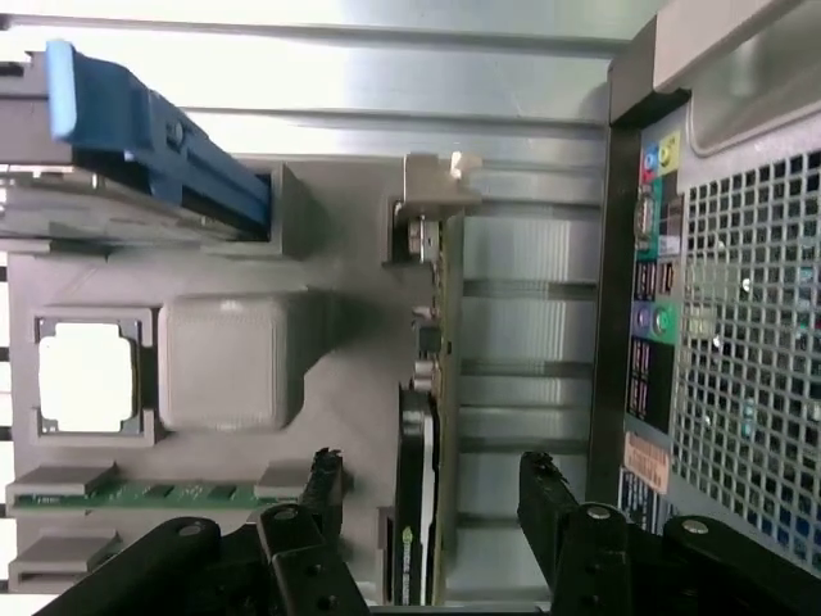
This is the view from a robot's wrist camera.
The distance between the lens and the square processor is 8.9 inches.
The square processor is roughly 1.7 inches across.
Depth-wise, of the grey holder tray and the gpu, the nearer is the gpu.
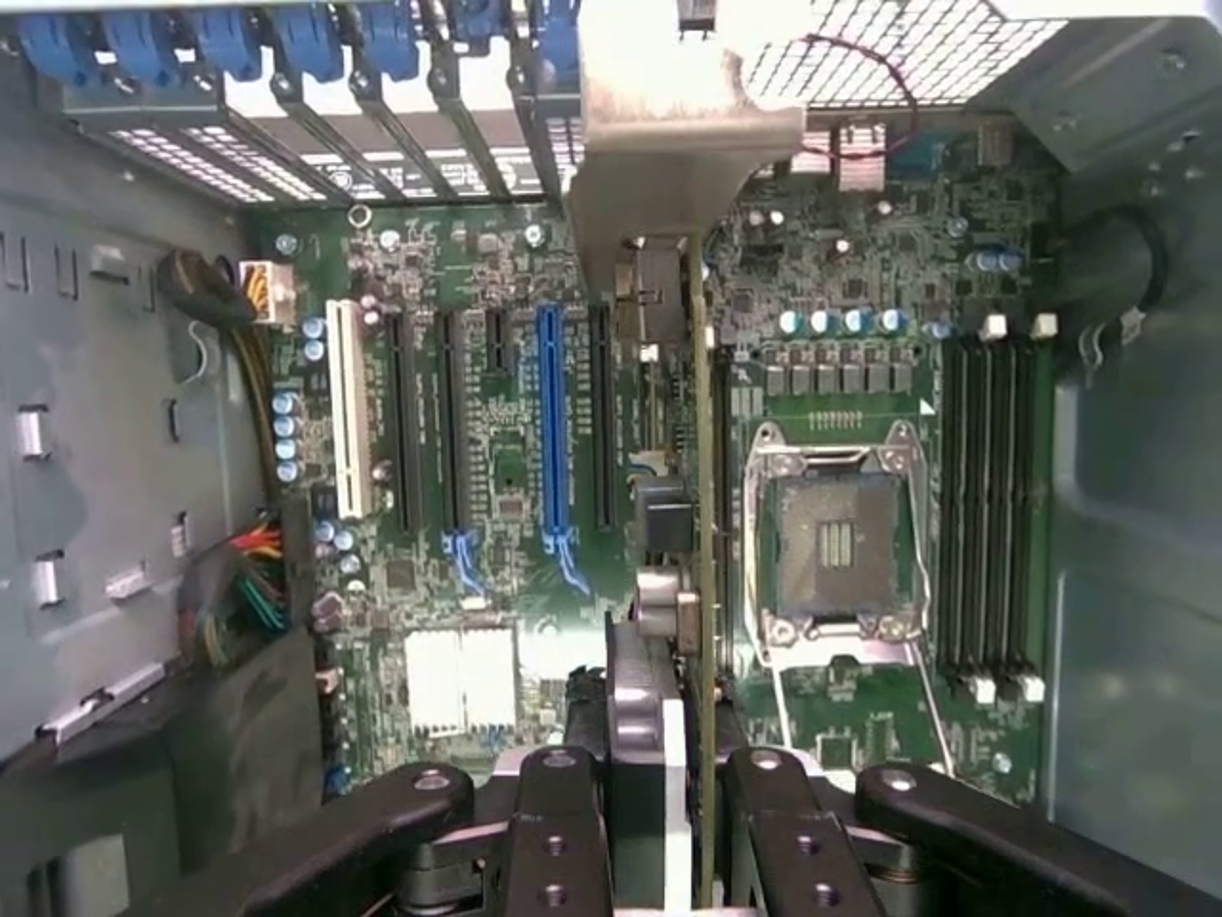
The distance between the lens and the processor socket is 12.3 inches.
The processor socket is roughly 2.9 inches across.
